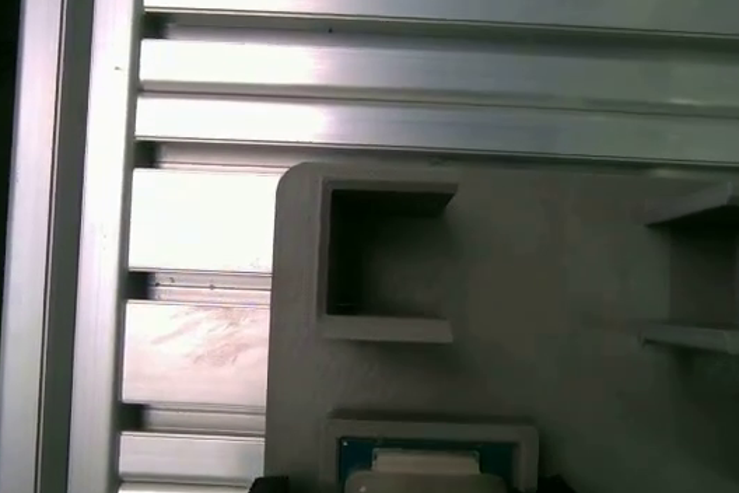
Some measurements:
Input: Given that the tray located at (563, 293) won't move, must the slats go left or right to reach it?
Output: right
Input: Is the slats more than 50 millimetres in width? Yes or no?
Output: no
